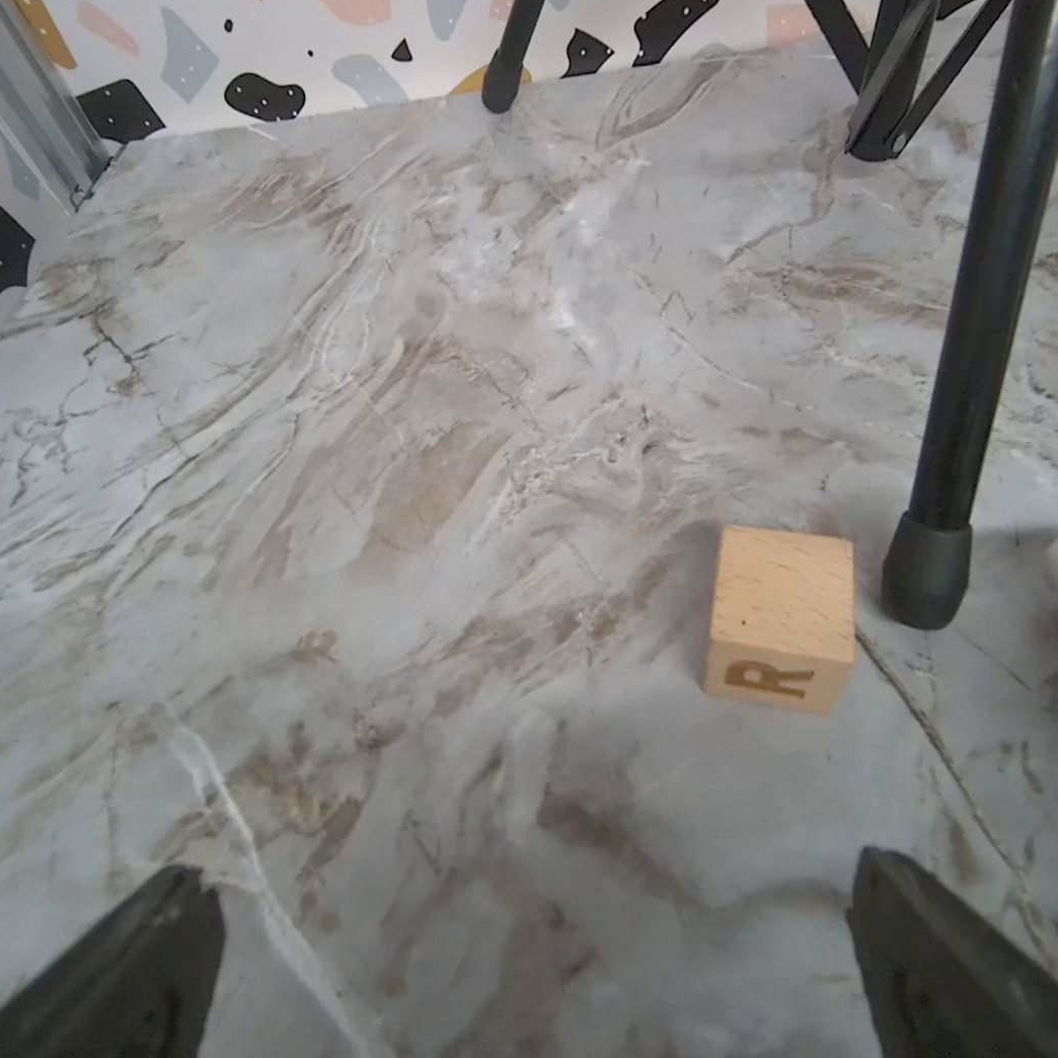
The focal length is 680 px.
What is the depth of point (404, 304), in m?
0.28
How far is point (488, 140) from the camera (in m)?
0.35
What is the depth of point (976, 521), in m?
0.19
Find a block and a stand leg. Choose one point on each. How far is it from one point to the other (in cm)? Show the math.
Block: at (785, 577), depth ≈ 15.3 cm
Stand leg: at (927, 564), depth ≈ 15.7 cm
Difference in the image plane ≈ 3.4 cm
Depth difference = 15.7 − 15.3 = 0.4 cm
Straight-line distance = √(difference in the image plane² + depth difference²) = √(3.4² + 0.4²) = 3.4 cm
